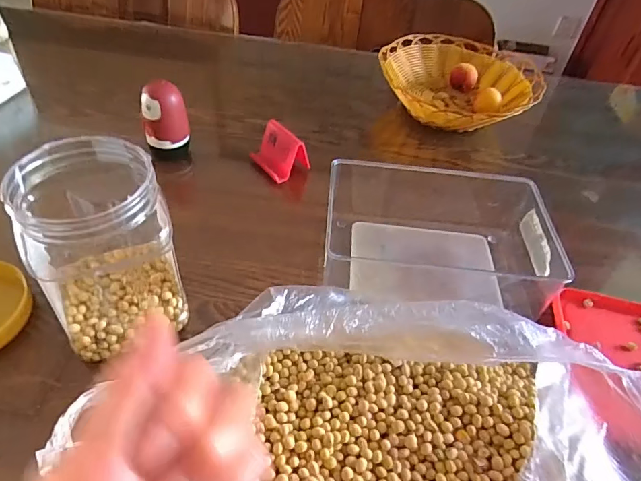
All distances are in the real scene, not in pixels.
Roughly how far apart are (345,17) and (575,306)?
0.685 meters

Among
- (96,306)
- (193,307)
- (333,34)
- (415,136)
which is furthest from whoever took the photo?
(333,34)

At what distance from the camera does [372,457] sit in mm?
293

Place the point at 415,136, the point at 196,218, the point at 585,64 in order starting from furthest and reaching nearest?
the point at 585,64 → the point at 415,136 → the point at 196,218

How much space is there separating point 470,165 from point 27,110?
1.964 feet

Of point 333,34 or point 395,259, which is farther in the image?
point 333,34

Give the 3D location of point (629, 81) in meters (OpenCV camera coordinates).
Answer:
(1.110, -0.573, 1.645)

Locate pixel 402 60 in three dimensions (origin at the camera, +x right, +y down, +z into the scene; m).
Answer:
(0.123, -0.267, 0.677)

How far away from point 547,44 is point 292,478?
2.293m

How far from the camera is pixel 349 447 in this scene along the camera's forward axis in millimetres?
298

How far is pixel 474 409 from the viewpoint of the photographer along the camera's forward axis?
1.032 feet

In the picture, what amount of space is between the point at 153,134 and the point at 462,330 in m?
0.396

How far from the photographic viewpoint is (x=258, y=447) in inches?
7.20

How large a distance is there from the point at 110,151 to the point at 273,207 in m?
0.239

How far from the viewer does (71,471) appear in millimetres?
150

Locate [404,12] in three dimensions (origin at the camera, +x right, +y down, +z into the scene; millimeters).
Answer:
(159, -433, 864)

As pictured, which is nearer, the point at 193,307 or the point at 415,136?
the point at 193,307

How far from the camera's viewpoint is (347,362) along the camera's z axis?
1.128 feet

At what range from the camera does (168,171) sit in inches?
21.83

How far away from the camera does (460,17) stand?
83.5 cm

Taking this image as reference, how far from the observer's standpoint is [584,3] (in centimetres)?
187.0

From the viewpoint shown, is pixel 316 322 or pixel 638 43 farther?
pixel 638 43

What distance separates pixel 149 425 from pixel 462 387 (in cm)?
23.7
